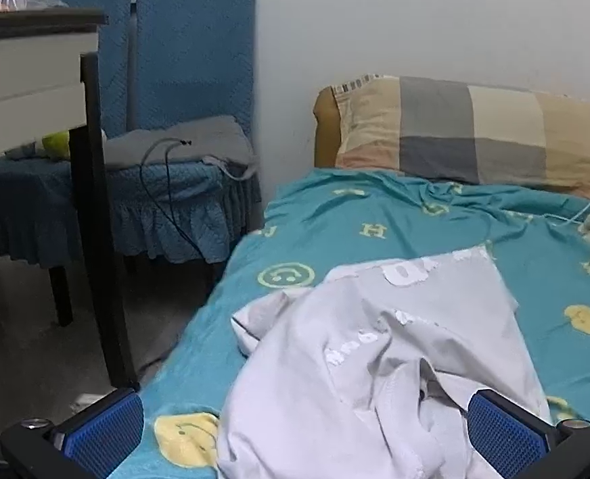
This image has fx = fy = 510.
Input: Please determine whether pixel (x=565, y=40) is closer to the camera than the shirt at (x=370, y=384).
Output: No.
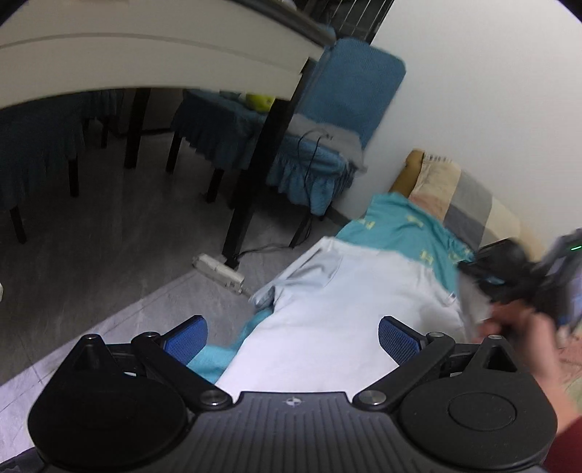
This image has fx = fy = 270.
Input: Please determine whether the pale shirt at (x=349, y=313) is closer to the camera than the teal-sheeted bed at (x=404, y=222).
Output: Yes.
